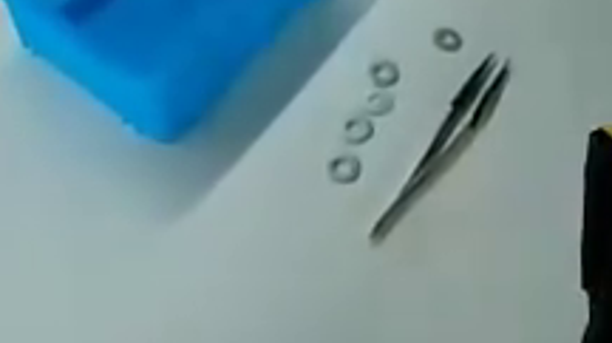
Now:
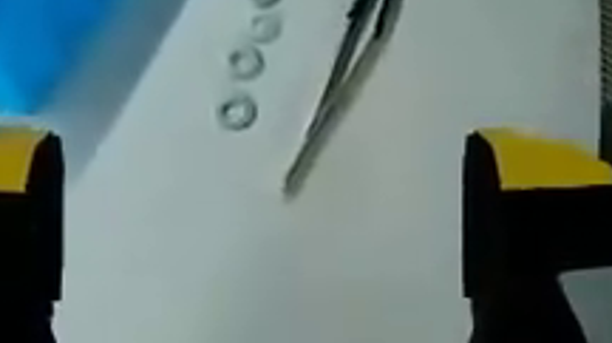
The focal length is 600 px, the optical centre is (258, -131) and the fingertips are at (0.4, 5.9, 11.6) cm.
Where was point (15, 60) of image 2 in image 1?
[167, 98]
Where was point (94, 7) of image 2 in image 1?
[238, 65]
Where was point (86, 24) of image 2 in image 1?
[229, 78]
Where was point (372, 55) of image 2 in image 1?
[466, 138]
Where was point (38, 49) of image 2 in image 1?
[187, 92]
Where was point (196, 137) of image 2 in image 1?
[307, 185]
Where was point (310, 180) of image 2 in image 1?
[396, 231]
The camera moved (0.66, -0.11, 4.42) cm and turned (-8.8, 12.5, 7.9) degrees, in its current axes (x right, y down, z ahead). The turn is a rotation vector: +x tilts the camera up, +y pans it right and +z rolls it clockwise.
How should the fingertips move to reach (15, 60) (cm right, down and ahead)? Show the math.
Match in image 1: (167, 98)
Lens distortion: too large to triangulate
Estimated depth ~ 18.2 cm
Right of the camera ~ -8.1 cm
Down from the camera ~ 6.4 cm
From the fingertips = (right, down, depth) - fingertips = (-8.1, 6.4, 18.2) - (0.4, 5.9, 11.6) = (-8.5, 0.5, 6.6) cm
Is that point where the fingertips would close? no
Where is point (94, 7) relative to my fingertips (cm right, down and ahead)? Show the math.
Match in image 1: (238, 65)
Lens distortion: too large to triangulate
Estimated depth ~ 23.4 cm
Right of the camera ~ -6.7 cm
Down from the camera ~ 5.6 cm
From the fingertips = (right, down, depth) - fingertips = (-6.7, 5.6, 23.4) - (0.4, 5.9, 11.6) = (-7.1, -0.3, 11.8) cm
Is that point where the fingertips would close? no
